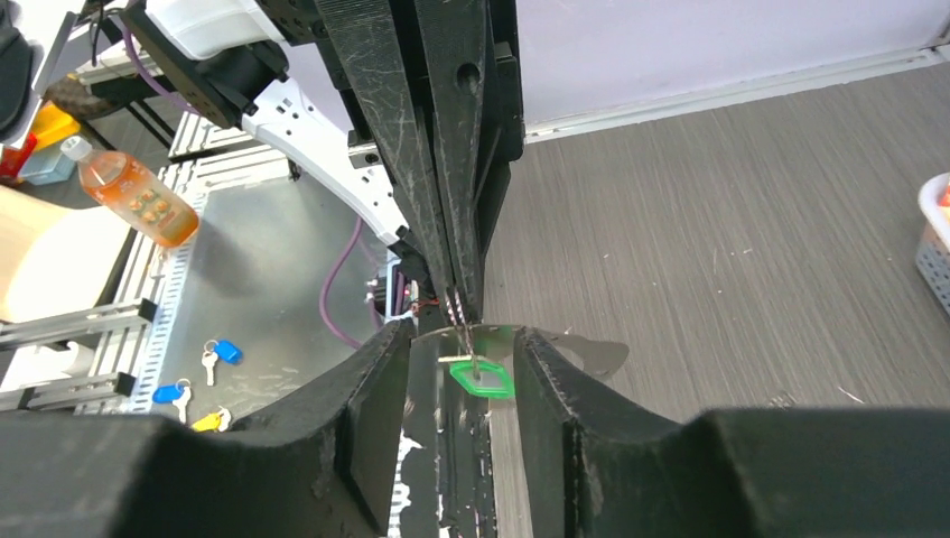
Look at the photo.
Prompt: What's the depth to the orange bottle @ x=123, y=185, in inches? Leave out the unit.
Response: 26.6

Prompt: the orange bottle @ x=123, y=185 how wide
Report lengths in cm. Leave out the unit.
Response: 7.6

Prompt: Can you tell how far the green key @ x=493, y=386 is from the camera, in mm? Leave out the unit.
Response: 177

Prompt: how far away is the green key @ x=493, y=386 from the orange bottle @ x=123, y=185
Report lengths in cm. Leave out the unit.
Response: 72.2

